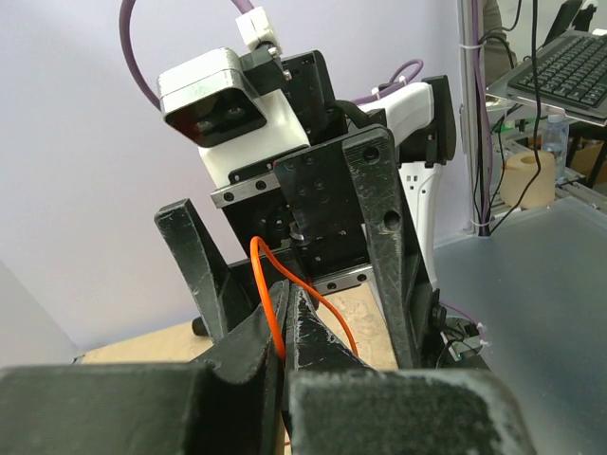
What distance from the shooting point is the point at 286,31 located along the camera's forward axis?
2.109 ft

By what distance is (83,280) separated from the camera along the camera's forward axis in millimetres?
839

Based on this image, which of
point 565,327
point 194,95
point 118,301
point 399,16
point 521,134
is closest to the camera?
point 194,95

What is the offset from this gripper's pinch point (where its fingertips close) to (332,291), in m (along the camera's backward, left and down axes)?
(-0.086, -0.023, 0.014)

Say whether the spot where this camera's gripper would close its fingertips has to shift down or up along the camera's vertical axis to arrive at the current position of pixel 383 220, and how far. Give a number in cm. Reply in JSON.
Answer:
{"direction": "up", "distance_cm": 2.9}

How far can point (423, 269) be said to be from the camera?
20.9 cm

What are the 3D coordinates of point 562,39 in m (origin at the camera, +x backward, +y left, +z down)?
(-0.601, -0.416, -0.314)

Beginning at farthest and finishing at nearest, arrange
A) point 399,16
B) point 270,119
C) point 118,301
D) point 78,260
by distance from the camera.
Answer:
point 118,301, point 78,260, point 399,16, point 270,119

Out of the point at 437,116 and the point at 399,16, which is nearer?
the point at 437,116

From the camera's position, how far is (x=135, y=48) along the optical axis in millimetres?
627

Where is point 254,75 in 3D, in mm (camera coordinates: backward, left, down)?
(-175, 26, -74)

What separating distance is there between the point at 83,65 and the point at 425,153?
59.6 cm

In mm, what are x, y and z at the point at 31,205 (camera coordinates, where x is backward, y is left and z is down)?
(-745, 566, -52)

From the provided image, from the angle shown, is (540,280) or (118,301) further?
(118,301)

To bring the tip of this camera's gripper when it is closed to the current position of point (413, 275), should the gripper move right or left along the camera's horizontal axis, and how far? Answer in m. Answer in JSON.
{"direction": "right", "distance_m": 0.062}

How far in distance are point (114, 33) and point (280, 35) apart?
281 mm

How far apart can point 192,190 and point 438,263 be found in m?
0.556

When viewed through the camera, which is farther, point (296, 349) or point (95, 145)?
point (95, 145)

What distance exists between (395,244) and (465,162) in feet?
2.348

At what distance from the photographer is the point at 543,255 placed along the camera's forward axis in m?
0.756

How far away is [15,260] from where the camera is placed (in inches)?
31.34

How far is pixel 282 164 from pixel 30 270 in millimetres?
877

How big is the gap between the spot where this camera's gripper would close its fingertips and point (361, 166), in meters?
0.069

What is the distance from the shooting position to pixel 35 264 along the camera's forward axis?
80.8cm

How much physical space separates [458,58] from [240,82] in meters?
0.671

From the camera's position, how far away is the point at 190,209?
0.198m

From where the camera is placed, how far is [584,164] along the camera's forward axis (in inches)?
61.83
